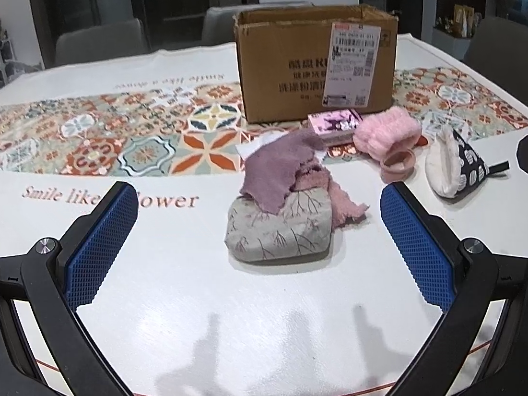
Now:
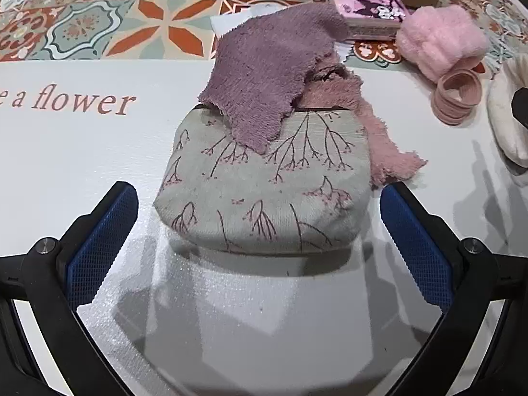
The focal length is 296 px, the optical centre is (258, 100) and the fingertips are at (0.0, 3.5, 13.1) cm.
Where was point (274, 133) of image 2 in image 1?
[281, 204]
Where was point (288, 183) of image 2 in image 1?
[290, 223]
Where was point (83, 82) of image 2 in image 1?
[160, 190]
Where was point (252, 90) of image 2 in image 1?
[267, 184]
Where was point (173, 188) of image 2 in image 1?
[233, 232]
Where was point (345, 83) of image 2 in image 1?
[318, 174]
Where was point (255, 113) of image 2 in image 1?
[271, 195]
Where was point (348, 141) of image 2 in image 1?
[320, 202]
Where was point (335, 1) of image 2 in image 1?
[312, 124]
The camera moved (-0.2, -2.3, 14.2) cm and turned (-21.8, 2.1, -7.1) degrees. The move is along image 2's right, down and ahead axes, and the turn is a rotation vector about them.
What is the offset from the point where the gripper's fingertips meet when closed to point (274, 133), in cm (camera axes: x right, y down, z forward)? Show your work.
In image 1: (281, 204)
Lens distortion: too large to triangulate
Depth by eye ≈ 14.5 cm
Right of the camera = (x − centre x) × depth / focal length = (274 − 258) × 14.5 / 296 = 0.8 cm
Down from the camera = (y − centre y) × depth / focal length = (133 − 100) × 14.5 / 296 = 1.6 cm
Offset = (right, down, depth) − fingertips = (0.8, 1.6, 14.5) − (0.0, 3.5, 13.1) = (0.8, -1.9, 1.4) cm
Between the fingers? no
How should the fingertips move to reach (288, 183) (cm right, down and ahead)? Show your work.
In image 1: (290, 223)
Lens distortion: too large to triangulate
Depth by eye ≈ 11.9 cm
Right of the camera ≈ 1.2 cm
Down from the camera ≈ 3.5 cm
Offset = (right, down, depth) − fingertips = (1.2, 3.5, 11.9) − (0.0, 3.5, 13.1) = (1.2, 0.0, -1.2) cm
Between the fingers? yes
